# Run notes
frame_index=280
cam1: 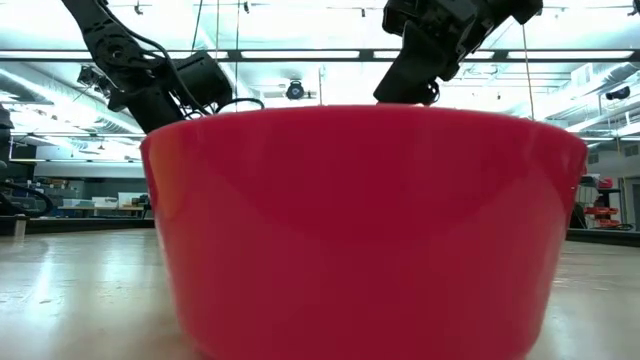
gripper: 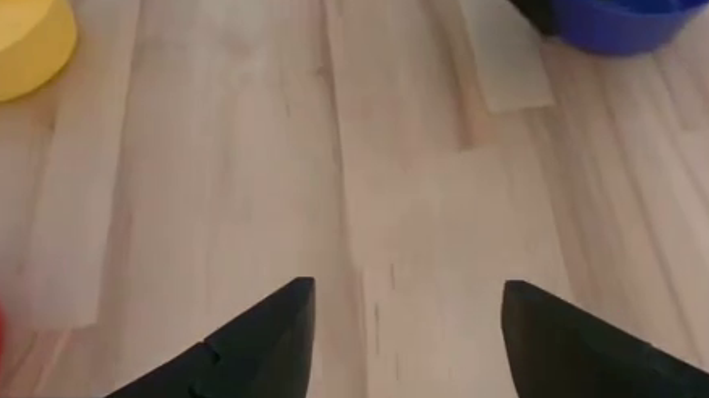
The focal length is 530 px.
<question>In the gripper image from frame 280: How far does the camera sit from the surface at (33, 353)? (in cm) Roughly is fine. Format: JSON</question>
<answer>{"value_cm": 28}</answer>
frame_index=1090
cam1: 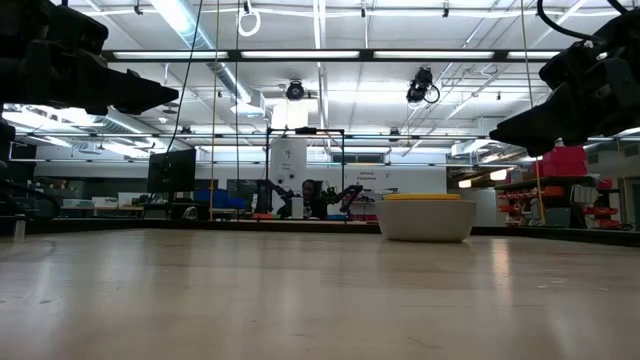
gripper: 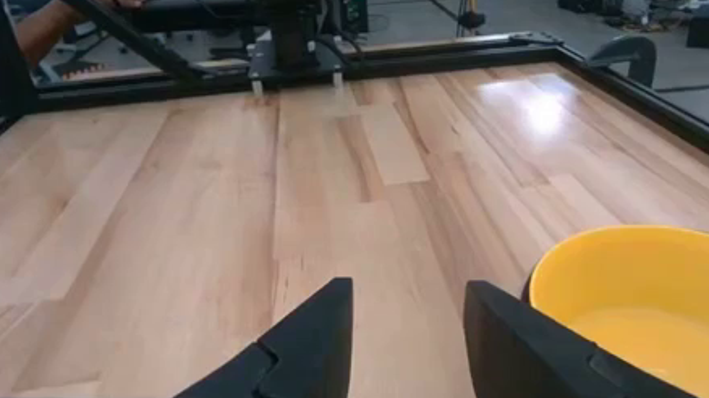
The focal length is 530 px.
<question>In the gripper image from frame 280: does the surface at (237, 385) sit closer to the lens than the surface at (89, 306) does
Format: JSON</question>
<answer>{"value": true}</answer>
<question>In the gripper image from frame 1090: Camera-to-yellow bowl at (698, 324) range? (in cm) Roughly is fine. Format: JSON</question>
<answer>{"value_cm": 25}</answer>
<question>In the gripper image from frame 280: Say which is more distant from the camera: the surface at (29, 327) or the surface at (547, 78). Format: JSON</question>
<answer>{"value": "surface at (547, 78)"}</answer>
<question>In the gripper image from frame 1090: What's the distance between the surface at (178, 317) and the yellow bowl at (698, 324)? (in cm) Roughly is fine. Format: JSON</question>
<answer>{"value_cm": 29}</answer>
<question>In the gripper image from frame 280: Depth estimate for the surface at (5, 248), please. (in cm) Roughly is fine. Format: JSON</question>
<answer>{"value_cm": 31}</answer>
